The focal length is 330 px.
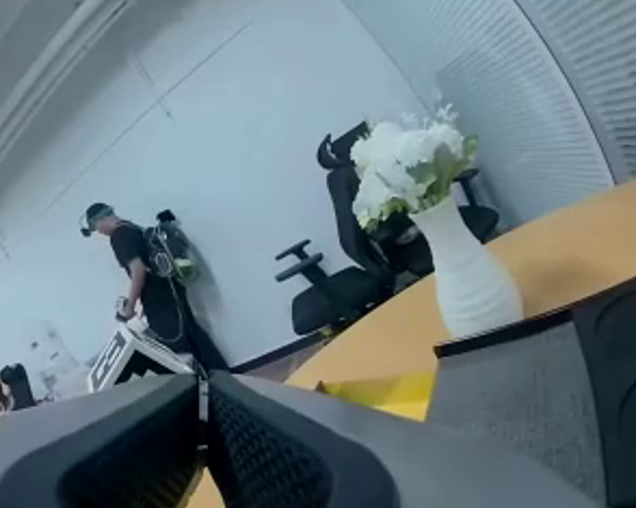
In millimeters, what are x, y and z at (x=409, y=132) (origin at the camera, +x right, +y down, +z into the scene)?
(103, -126, 352)

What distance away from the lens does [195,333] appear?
231.4 cm

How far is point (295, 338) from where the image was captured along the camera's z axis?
7.815 feet

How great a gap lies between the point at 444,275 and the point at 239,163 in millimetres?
1892

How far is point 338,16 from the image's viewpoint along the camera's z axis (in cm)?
178.5

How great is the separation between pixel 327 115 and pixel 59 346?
10.744ft

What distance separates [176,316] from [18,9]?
8.409 feet

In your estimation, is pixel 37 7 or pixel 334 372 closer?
pixel 334 372

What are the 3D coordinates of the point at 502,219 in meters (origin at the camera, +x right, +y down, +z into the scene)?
(0.953, -0.155, 1.696)

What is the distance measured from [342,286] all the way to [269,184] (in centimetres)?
82.4

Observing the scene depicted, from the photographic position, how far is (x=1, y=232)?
2322mm

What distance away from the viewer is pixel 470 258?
405mm

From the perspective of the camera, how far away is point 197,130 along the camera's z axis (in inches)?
80.05

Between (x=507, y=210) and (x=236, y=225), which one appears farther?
(x=236, y=225)

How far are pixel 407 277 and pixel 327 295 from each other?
622 mm

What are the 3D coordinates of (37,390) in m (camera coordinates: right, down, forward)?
(-2.653, 1.508, 2.397)

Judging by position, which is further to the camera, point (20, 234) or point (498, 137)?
point (20, 234)

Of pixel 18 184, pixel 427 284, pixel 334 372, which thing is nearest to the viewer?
pixel 334 372

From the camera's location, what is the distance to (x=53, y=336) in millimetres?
2563

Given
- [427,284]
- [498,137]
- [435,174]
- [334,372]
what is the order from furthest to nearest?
[498,137] → [427,284] → [334,372] → [435,174]

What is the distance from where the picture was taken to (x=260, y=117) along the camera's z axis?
6.548 feet

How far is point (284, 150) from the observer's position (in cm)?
204.6

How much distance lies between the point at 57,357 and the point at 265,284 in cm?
232.4
